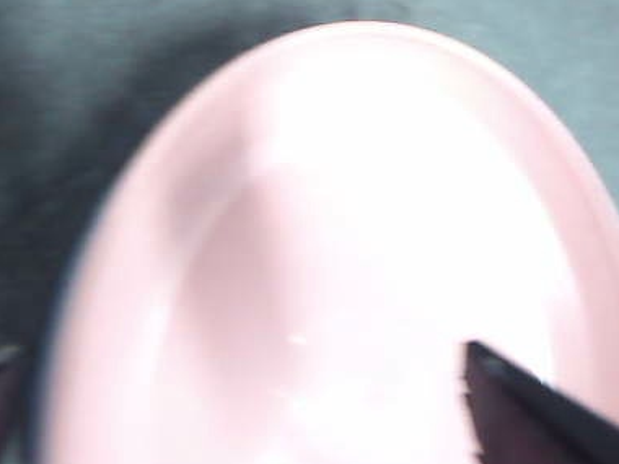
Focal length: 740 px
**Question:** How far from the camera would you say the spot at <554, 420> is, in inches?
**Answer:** 3.8

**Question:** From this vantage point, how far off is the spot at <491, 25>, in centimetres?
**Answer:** 28.0

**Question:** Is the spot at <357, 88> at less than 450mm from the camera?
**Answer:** Yes

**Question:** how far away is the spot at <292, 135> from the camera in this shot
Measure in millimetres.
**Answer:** 206

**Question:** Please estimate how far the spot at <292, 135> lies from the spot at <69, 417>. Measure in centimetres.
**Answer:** 9.5

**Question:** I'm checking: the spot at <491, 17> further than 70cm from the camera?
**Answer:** No

